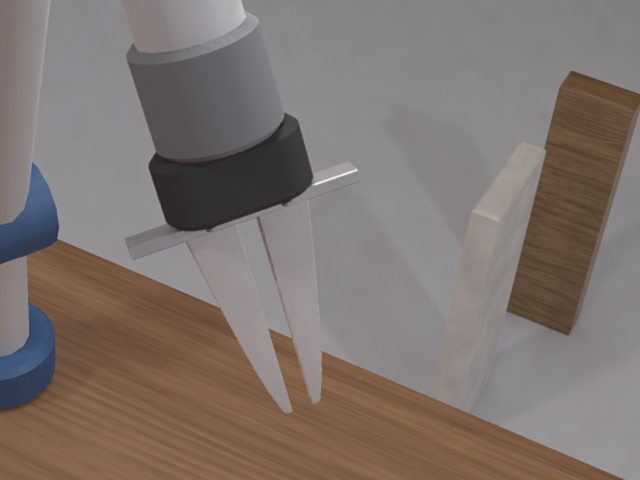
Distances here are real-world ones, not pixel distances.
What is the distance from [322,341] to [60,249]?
110.9cm

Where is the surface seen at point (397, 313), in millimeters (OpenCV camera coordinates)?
(117, 111, 2250)

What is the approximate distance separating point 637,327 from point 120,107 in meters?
0.953

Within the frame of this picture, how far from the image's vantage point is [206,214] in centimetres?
62.2

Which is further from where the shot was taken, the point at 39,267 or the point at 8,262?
the point at 39,267

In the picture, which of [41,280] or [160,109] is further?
[41,280]

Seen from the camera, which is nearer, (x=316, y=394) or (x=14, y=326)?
(x=316, y=394)

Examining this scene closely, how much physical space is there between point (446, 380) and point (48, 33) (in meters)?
1.159

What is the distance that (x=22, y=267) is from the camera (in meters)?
0.938

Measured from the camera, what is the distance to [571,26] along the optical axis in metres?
2.931

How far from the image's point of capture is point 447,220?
243.2 cm

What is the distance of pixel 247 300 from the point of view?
0.657m

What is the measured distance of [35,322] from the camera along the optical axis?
0.996m

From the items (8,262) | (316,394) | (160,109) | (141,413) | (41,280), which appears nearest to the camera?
(160,109)

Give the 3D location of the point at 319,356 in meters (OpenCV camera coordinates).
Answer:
(0.000, 0.053, 0.677)

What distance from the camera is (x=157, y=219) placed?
7.741 ft

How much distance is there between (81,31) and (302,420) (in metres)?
1.863

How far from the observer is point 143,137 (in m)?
2.518

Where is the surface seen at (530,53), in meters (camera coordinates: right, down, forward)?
(0.401, -0.355, 2.841)

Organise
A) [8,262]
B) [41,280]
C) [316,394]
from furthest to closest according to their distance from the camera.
1. [41,280]
2. [8,262]
3. [316,394]

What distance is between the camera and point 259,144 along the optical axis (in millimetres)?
618

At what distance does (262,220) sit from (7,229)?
0.300 meters

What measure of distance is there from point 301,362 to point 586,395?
5.065 ft
